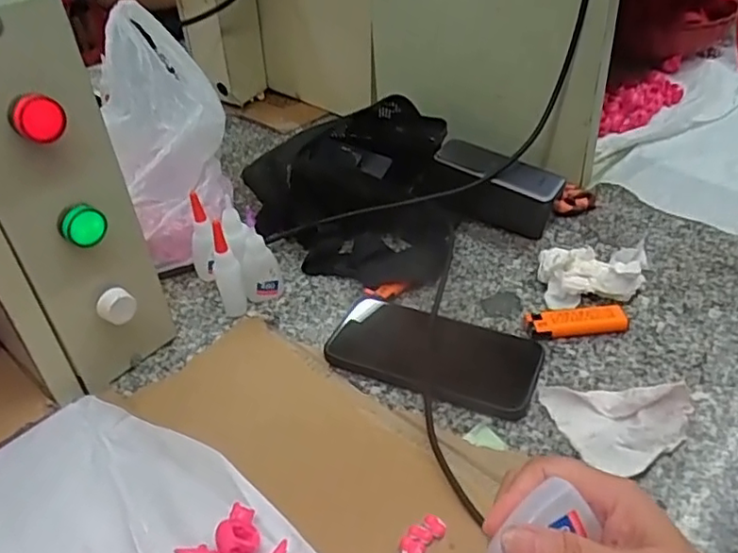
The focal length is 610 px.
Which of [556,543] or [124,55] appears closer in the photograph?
[556,543]

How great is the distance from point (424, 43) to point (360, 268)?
33.5cm

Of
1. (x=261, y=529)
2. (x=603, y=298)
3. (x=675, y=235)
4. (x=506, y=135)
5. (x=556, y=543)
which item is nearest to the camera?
(x=556, y=543)

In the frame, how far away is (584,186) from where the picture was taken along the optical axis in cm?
68.3

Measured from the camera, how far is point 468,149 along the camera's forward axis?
0.650 metres

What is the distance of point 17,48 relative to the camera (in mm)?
356

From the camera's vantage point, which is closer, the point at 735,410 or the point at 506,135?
the point at 735,410

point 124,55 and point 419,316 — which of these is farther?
point 124,55

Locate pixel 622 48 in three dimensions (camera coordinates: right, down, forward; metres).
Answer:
(0.356, -0.321, 0.858)

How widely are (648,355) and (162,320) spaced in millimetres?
399

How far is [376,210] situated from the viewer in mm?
600

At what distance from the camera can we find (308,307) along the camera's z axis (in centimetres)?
55.7

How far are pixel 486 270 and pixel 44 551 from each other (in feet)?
1.358

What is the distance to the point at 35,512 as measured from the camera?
1.258 feet

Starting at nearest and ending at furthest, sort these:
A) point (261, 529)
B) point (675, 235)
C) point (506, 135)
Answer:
point (261, 529), point (675, 235), point (506, 135)

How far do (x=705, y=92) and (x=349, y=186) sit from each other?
54.9 centimetres

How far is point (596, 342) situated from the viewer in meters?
0.496

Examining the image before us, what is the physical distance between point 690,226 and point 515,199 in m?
0.183

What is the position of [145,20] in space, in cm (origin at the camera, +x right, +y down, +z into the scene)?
(-24.5, -28.1, 67.0)

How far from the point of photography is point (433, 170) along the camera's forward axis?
0.650 metres

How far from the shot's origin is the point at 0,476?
16.08 inches

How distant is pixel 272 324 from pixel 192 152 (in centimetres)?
23.2

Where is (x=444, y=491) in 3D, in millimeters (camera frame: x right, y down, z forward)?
(48, 136, 387)
